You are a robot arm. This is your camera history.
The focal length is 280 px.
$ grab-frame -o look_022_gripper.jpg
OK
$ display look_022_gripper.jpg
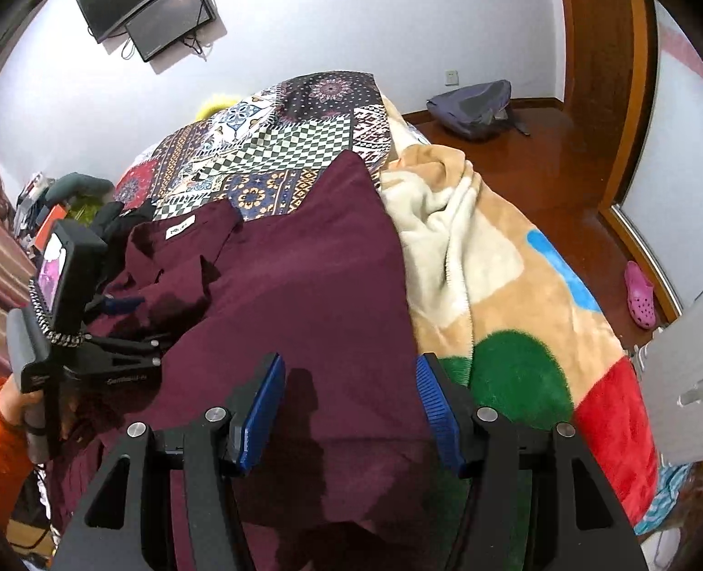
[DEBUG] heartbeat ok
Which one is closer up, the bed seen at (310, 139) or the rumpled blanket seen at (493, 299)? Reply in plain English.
It's the rumpled blanket.
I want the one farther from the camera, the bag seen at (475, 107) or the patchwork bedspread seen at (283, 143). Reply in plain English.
The bag is more distant.
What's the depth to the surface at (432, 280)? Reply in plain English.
The surface at (432, 280) sits about 18.9 centimeters away.
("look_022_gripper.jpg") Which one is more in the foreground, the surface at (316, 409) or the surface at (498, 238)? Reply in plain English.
Closer: the surface at (316, 409)
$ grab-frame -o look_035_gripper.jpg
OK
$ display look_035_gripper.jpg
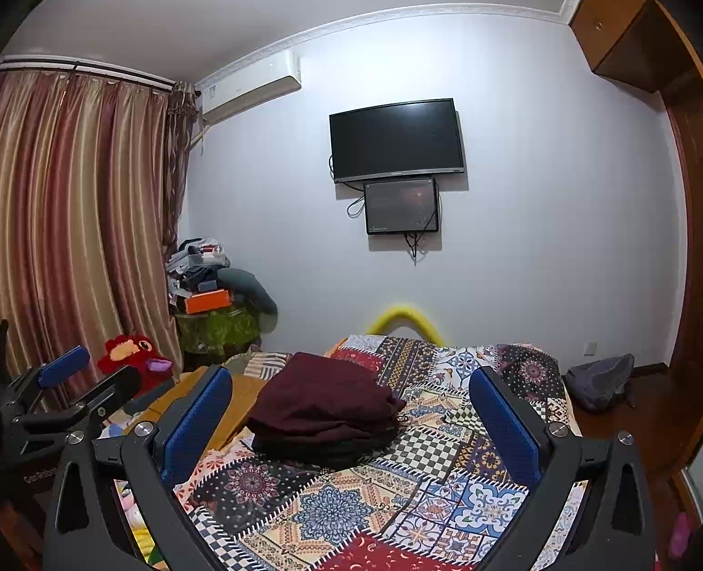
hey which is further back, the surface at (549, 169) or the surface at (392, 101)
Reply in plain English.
The surface at (392, 101) is further away.
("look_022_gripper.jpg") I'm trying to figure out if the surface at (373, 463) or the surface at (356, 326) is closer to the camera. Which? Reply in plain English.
I'd say the surface at (373, 463).
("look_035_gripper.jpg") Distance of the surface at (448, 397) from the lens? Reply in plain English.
Looks like 67.9 centimeters.
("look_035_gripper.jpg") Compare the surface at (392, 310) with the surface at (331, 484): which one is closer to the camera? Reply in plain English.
the surface at (331, 484)
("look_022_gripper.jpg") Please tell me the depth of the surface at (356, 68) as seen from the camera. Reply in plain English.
About 112.6 centimeters.
